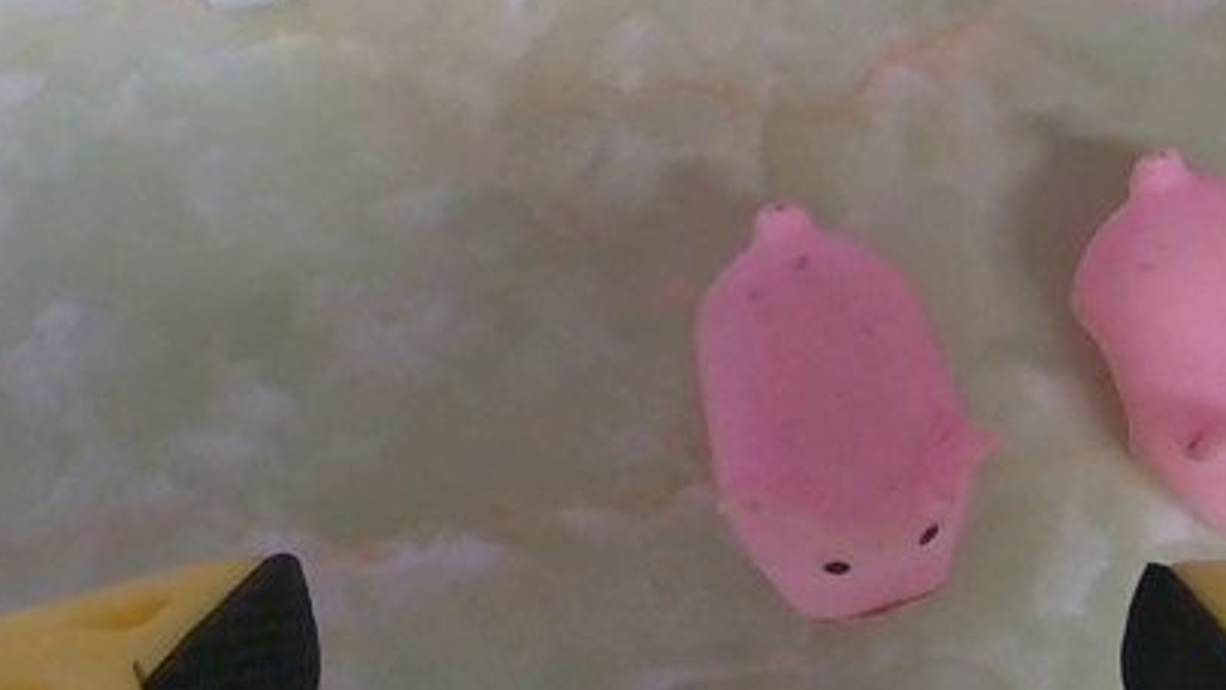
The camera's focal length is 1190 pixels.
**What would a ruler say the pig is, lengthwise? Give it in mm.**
45 mm

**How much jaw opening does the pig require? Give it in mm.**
30 mm

